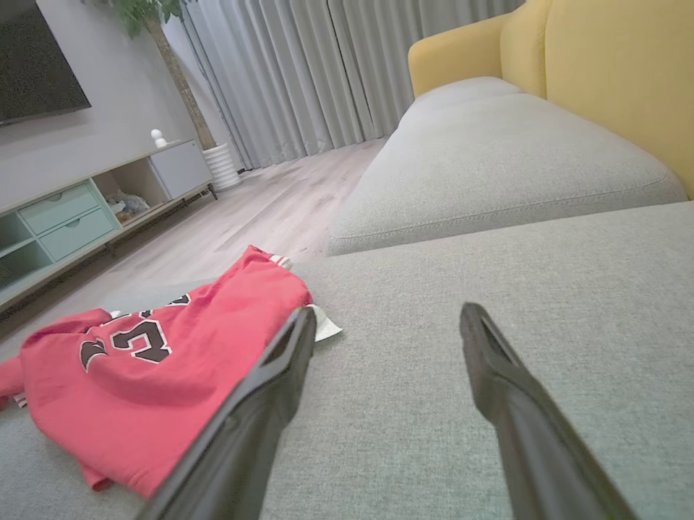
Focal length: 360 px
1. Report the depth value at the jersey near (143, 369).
0.26 m
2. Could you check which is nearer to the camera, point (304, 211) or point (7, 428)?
point (7, 428)
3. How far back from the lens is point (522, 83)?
1.60 m
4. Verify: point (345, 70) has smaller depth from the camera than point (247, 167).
yes
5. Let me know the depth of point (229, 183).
3.32 m
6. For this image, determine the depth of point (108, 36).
2.77 m
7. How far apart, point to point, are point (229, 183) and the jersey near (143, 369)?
3.26 m
